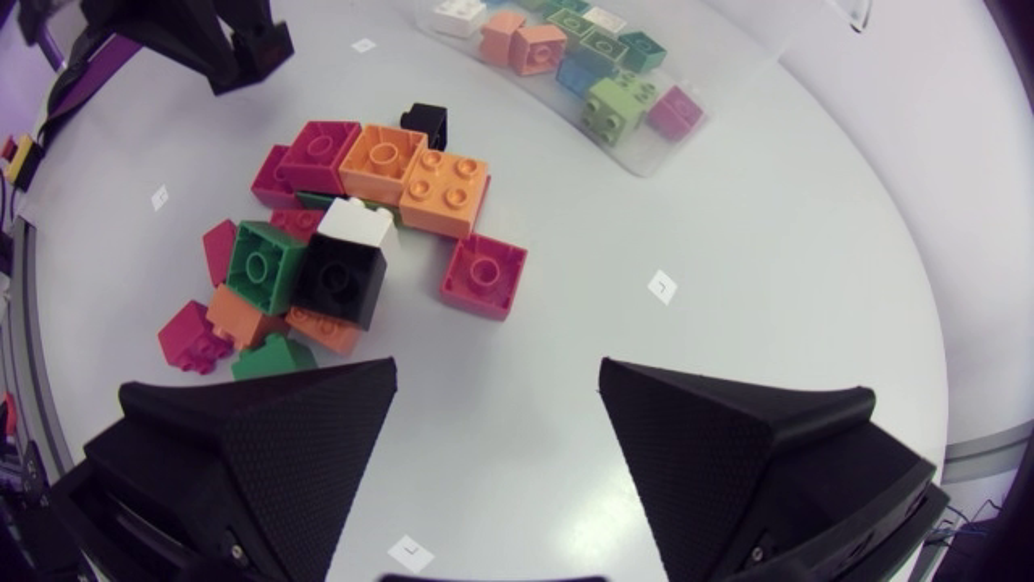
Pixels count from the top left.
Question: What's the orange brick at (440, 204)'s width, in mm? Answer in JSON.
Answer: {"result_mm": 31}

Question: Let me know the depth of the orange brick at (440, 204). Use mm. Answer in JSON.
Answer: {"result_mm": 148}

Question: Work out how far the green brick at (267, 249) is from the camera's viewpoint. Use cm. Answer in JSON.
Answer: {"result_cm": 13.6}

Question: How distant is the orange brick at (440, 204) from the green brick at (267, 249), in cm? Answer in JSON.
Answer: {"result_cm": 7.9}

